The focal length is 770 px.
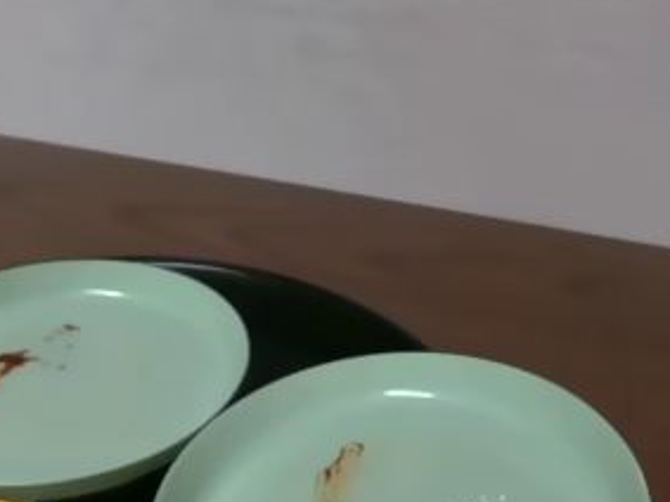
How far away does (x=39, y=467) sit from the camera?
1.072ft

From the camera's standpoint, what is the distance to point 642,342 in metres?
0.464

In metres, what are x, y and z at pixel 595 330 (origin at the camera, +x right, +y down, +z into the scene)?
(0.162, 0.050, 0.474)

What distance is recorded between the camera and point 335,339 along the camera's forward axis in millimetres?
424

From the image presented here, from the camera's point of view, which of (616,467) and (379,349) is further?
(379,349)

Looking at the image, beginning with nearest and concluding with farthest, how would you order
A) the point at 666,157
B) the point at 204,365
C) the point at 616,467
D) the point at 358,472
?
the point at 616,467 → the point at 358,472 → the point at 204,365 → the point at 666,157

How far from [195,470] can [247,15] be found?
15.04 inches

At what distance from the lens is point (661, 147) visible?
1.840 feet

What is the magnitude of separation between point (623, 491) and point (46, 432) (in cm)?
25.0

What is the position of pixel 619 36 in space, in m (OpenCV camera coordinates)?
(0.194, -0.145, 0.534)

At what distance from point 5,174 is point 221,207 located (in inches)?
7.24

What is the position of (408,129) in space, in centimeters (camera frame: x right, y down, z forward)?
(5.6, -9.2, 59.4)

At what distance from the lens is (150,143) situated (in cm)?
65.7

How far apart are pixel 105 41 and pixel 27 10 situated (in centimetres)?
7.1

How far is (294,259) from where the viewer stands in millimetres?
529

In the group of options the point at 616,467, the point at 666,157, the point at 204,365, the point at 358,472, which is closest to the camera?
the point at 616,467

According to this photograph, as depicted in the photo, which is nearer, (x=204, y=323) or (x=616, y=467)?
(x=616, y=467)

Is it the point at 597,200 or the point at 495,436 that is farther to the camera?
the point at 597,200

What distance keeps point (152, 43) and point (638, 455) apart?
465 millimetres

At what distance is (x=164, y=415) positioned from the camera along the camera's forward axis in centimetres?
36.2

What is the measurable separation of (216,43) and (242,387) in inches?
12.35

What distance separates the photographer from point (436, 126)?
0.588 metres

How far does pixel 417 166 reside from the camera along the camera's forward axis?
60.6 centimetres
